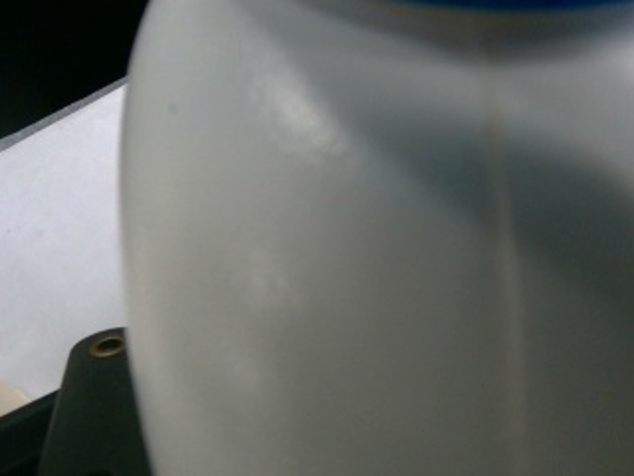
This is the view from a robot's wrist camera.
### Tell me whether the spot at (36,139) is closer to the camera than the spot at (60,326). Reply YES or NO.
NO.

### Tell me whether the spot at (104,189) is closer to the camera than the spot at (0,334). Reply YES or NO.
NO.

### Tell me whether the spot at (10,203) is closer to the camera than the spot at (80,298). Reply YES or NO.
NO.

